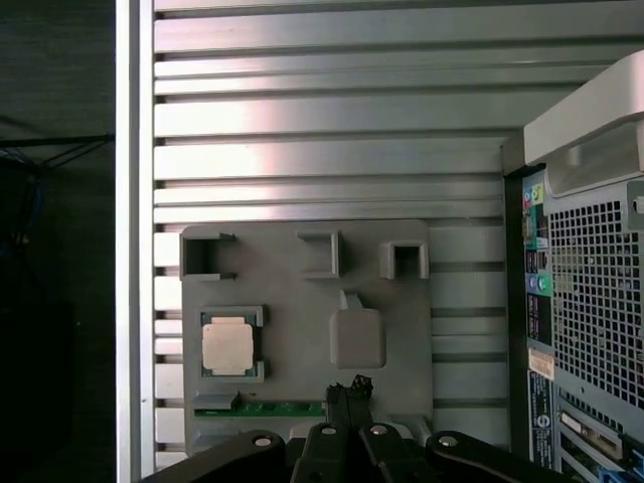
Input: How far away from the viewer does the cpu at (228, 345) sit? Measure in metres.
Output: Approximately 0.336 metres
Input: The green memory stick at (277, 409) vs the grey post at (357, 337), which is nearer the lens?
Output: The grey post
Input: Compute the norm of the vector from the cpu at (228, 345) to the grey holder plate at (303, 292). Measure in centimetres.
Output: Approximately 7.7 centimetres
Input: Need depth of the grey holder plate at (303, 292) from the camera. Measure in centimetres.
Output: Approximately 35.0 centimetres
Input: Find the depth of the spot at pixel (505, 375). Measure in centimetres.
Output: Approximately 34.6 centimetres
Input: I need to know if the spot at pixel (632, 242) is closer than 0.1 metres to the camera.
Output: No
